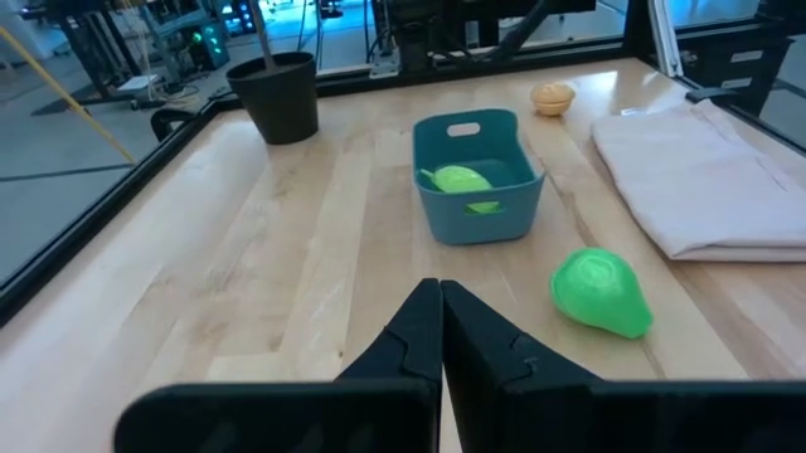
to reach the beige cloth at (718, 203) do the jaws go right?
Yes.
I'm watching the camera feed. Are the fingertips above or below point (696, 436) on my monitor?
Above.
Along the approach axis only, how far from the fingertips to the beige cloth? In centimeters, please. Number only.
21.6
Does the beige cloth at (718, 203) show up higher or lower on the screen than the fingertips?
Higher.
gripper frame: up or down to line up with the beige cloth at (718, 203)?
down
